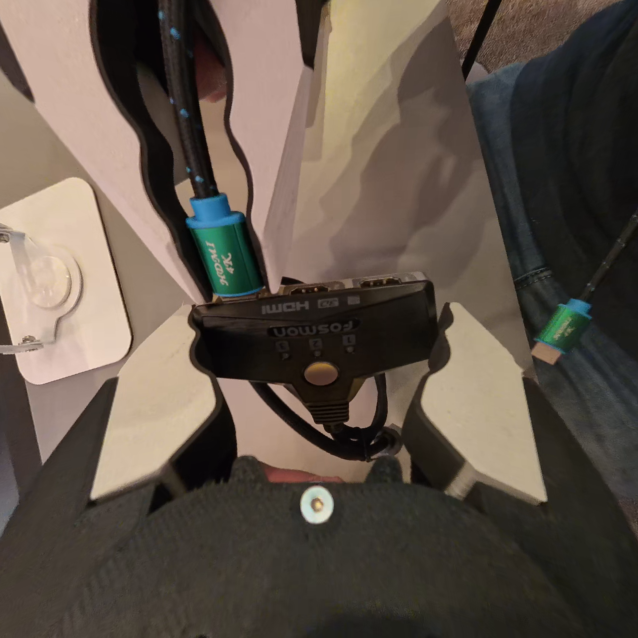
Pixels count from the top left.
[request] Who is nearer to the camera, point 269,468 or point 421,389?
[reply] point 421,389
[request] Who is nearer to the camera, point 211,240 or point 417,121?
[reply] point 211,240
[request] Who is nearer to the camera, point 189,260 or point 56,364?
[reply] point 189,260
[request] For this image, is point 188,318 less than 20 centimetres away from the camera?
[reply] yep
[request] Distance of point 269,468 relative to point 188,318?
[reply] 6.7 centimetres
